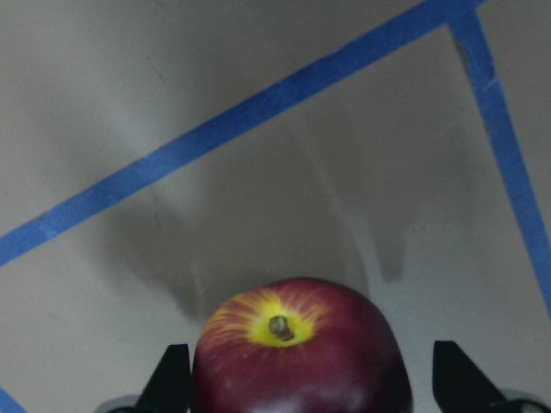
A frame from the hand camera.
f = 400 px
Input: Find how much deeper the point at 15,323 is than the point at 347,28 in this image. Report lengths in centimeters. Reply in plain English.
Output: The gap is 3 centimetres.
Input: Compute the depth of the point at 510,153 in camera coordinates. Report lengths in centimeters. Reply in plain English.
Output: The point at 510,153 sits about 16 centimetres away.
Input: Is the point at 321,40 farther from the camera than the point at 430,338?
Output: No.
